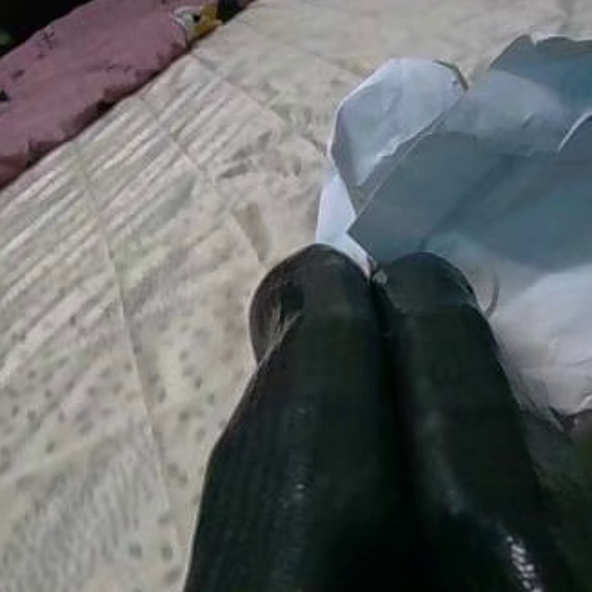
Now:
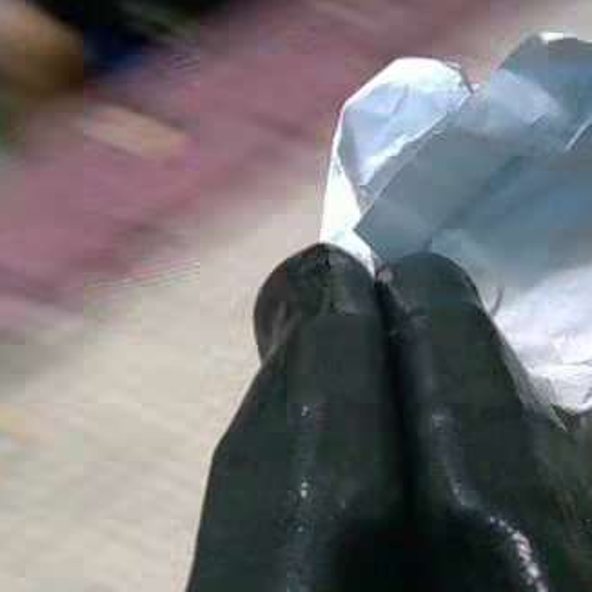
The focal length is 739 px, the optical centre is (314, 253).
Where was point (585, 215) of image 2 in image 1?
moved
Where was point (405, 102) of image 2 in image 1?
moved
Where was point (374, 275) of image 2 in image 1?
moved
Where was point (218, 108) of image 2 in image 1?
[43, 72]
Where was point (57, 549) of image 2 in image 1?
out of view
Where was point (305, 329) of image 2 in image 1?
on the gripper
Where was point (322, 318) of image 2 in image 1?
on the gripper
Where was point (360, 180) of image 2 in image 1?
moved
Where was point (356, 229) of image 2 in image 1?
moved
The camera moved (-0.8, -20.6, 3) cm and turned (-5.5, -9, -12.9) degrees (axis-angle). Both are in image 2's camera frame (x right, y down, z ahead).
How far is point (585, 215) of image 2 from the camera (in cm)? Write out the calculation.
Same point in image 1: it moved, so can't triangulate
Depth by eye ≈ 10.5 cm
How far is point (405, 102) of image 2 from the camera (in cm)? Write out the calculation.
Same point in image 1: it moved, so can't triangulate
Depth by eye ≈ 11.1 cm
